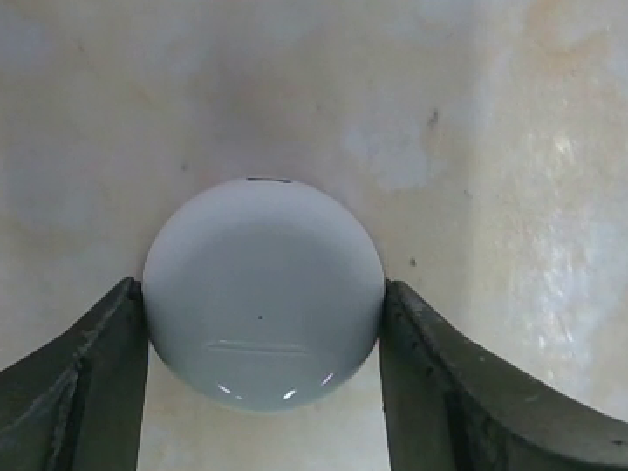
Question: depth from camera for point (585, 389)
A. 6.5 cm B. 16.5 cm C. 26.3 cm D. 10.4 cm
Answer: B

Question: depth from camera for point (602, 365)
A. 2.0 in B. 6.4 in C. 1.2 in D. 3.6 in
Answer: B

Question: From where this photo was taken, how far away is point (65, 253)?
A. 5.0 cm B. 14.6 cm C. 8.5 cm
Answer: B

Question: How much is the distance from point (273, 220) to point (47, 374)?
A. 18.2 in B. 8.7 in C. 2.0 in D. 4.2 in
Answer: C

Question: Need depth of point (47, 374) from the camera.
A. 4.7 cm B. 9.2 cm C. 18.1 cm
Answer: B

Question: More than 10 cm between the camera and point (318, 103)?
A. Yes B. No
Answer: A

